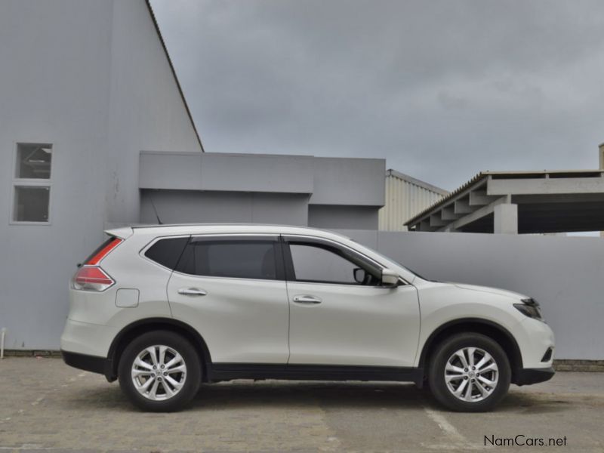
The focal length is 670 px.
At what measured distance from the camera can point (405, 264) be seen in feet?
33.8

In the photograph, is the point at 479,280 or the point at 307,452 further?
the point at 479,280

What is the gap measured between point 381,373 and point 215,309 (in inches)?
69.4

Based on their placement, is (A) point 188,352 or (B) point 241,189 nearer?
(A) point 188,352

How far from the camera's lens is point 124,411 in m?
6.71

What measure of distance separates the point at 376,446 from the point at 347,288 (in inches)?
68.7

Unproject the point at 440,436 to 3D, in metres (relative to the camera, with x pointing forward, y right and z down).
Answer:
(5.93, 1.22, 1.84)

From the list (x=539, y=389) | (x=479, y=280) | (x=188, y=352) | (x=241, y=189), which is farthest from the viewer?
(x=241, y=189)

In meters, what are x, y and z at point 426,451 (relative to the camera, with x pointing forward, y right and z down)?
(5.46, 1.01, 1.82)

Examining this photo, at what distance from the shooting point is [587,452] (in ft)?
18.1

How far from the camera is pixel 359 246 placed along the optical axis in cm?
702

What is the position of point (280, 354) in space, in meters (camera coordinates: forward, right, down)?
(6.64, -0.21, 1.26)

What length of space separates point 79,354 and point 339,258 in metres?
4.38

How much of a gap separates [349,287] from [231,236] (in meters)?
1.33

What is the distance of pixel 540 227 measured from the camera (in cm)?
2212

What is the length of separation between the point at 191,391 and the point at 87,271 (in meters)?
1.58

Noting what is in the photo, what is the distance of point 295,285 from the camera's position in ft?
22.3

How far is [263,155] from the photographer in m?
13.2

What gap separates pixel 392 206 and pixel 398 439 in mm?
22615

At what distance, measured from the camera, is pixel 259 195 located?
1366 cm

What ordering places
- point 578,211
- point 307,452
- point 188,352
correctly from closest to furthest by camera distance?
point 307,452 → point 188,352 → point 578,211

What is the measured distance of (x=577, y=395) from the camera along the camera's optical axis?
26.9 feet

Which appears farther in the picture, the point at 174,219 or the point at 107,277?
the point at 174,219
